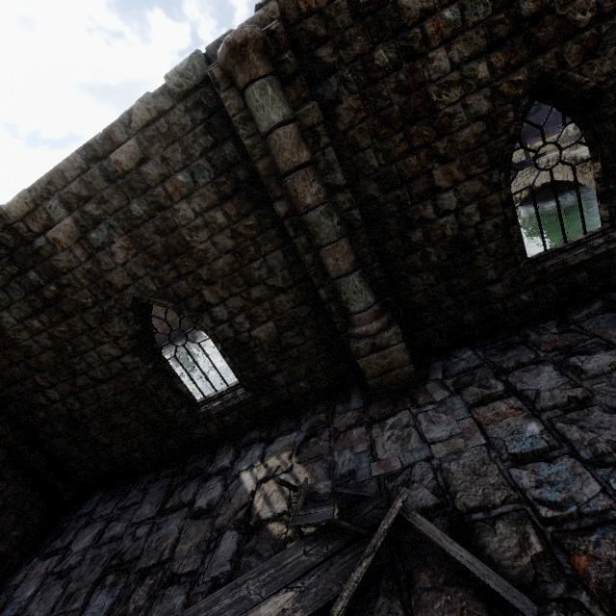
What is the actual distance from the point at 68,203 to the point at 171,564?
22.5 ft

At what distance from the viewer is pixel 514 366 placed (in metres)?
5.52

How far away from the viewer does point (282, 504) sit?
5.34 meters

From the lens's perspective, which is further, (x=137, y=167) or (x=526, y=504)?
(x=137, y=167)

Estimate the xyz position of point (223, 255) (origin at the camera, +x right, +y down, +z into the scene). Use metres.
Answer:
(-1.69, -1.05, 6.17)

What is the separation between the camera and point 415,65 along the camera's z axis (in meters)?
4.93

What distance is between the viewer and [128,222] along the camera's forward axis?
5.97m

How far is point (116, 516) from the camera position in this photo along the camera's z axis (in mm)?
7262

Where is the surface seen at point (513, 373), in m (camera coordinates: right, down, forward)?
(3.59, 1.15, 5.38)

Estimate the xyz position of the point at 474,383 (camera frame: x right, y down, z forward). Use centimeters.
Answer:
(302, 137, 560)

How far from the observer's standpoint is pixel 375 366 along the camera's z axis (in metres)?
6.08

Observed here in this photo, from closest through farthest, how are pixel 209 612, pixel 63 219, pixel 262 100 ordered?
pixel 209 612 < pixel 262 100 < pixel 63 219

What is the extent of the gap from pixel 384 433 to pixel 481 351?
262cm

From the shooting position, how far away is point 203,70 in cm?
493

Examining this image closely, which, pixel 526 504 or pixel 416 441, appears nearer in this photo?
pixel 526 504

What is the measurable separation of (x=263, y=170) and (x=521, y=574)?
245 inches

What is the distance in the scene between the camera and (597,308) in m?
5.80

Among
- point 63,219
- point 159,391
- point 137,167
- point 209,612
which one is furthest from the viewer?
point 159,391

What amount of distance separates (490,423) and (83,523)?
31.2 feet

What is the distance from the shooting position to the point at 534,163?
557 centimetres

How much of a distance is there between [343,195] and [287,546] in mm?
5657

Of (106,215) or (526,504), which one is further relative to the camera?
(106,215)

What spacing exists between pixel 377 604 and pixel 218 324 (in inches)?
205
